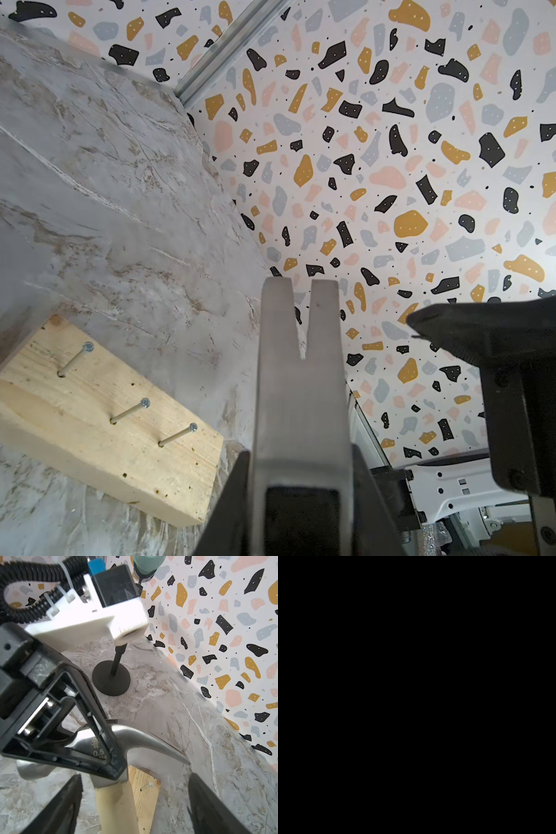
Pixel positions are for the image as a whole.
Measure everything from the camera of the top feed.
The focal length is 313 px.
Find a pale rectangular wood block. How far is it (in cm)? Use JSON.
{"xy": [61, 423], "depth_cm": 21.9}
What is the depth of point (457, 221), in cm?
64.1
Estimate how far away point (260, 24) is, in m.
0.617
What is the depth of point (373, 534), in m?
0.063
